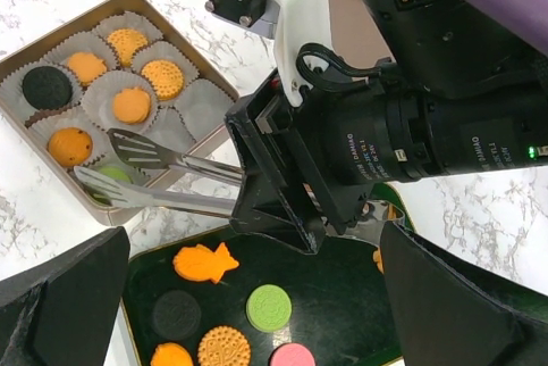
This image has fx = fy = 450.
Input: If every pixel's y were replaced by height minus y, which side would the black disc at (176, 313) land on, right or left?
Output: left
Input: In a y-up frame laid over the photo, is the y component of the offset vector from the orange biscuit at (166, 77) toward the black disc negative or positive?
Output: negative
